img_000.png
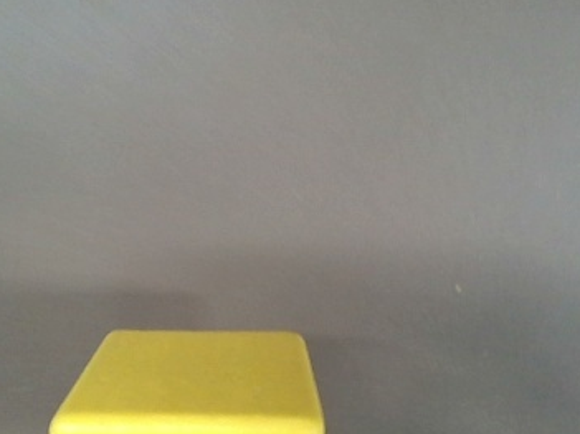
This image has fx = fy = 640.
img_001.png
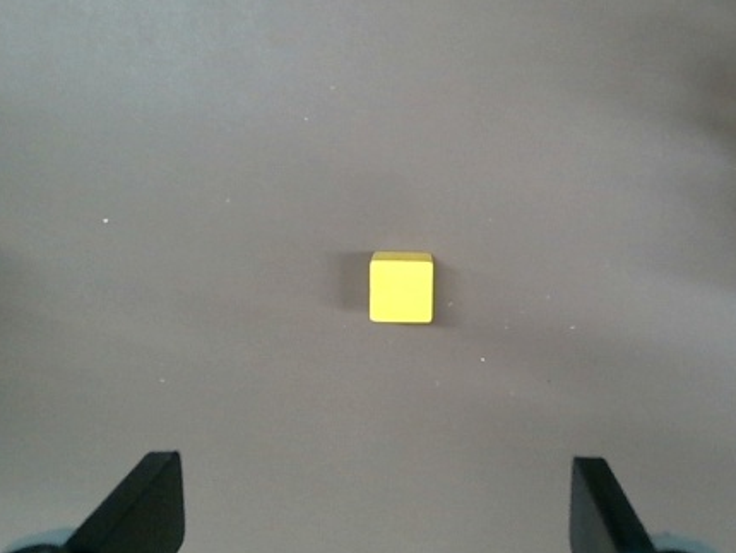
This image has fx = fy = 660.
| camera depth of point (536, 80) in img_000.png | 207 millimetres |
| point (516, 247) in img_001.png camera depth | 564 millimetres |
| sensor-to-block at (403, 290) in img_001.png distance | 526 millimetres |
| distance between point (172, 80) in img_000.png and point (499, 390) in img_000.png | 150 millimetres |
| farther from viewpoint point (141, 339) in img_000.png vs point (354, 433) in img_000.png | point (354, 433) in img_000.png |
